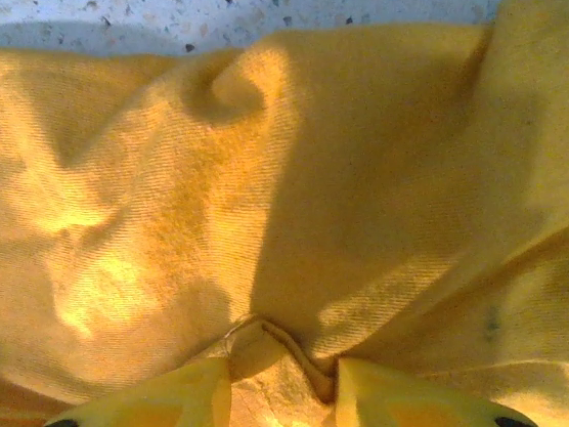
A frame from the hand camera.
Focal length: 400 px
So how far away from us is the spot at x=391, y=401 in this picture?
~6.9 centimeters
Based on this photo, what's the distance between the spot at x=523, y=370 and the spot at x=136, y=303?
~8.9 centimeters
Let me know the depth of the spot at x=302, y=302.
~8.8 centimeters
